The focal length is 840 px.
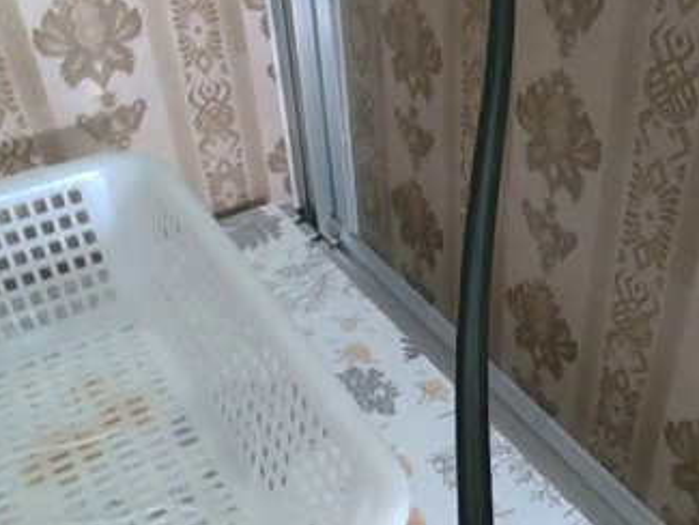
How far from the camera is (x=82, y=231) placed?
0.555 metres

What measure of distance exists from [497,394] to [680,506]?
0.499 ft

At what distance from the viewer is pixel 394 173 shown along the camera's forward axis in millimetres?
622

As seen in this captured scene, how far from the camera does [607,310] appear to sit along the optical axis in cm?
44.8

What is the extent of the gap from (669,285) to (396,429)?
0.589 feet

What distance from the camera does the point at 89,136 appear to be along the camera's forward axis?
60.9 centimetres

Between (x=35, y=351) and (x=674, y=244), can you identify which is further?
(x=35, y=351)

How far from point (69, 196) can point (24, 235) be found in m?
0.035

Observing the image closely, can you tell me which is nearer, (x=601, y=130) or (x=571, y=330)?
(x=601, y=130)

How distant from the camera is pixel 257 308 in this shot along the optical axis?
41.8 centimetres

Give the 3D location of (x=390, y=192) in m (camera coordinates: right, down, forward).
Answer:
(0.032, -0.053, 0.639)

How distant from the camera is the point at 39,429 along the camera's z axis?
0.505 meters

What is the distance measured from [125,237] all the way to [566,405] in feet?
0.983

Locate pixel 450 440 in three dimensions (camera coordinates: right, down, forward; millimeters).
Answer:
(58, 101, 476)

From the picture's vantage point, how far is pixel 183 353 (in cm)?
53.1

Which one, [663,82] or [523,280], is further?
[523,280]

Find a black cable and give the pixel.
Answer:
(482, 244)

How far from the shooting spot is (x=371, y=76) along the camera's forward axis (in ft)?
1.974
